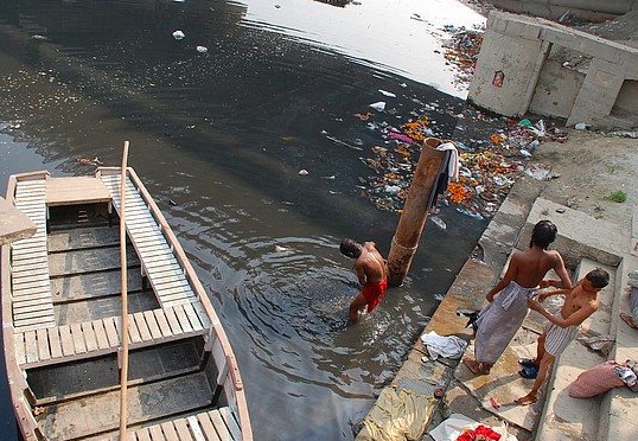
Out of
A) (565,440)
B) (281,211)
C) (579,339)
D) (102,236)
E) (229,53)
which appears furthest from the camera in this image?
(229,53)

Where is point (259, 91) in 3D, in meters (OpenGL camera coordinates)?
(-1.55, 3.33, -13.25)

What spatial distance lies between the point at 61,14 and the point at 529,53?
14.2 metres

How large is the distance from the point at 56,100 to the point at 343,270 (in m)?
7.90

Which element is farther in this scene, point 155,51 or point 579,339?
point 155,51

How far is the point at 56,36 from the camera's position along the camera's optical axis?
1460 centimetres

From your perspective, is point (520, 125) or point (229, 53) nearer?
point (520, 125)

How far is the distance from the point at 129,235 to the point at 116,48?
10.1 metres

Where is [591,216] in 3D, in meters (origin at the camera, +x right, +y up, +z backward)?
(4.42, 0.07, -8.28)

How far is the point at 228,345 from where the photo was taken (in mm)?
4741

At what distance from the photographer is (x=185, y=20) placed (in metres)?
17.7

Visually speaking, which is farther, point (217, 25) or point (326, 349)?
point (217, 25)

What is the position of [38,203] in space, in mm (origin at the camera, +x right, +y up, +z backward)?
(-3640, 223, -6672)

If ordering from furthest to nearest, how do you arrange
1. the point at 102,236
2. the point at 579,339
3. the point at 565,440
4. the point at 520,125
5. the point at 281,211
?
the point at 520,125 > the point at 281,211 > the point at 102,236 > the point at 579,339 > the point at 565,440

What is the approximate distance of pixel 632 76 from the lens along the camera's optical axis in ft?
37.5

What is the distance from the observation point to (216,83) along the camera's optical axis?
13.3m

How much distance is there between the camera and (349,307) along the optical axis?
21.6 ft

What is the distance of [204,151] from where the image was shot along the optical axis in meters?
10.2

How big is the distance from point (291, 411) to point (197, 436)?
140 cm

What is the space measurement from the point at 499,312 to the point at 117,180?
5.51 metres

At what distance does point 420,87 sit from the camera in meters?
15.4

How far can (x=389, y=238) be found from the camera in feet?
27.6

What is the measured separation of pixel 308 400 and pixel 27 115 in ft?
28.5
